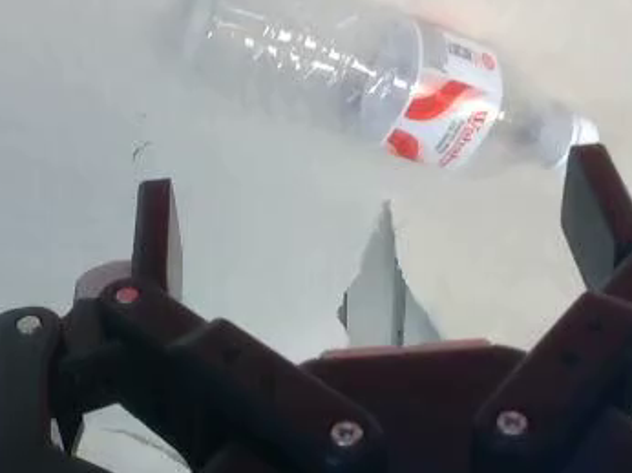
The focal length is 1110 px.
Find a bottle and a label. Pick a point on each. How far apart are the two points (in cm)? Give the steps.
Bottle: pixel (373, 73), depth ≈ 55.8 cm
Label: pixel (455, 101), depth ≈ 55.7 cm
Gap in the image plane ≈ 4.3 cm
Depth gap = 55.8 − 55.7 = 0.1 cm
Total distance = √(gap in the image plane² + depth gap²) = √(4.3² + 0.1²) = 4.3 cm
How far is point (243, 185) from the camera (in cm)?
67.6
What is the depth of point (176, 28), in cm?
59.4
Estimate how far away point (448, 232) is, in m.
0.702
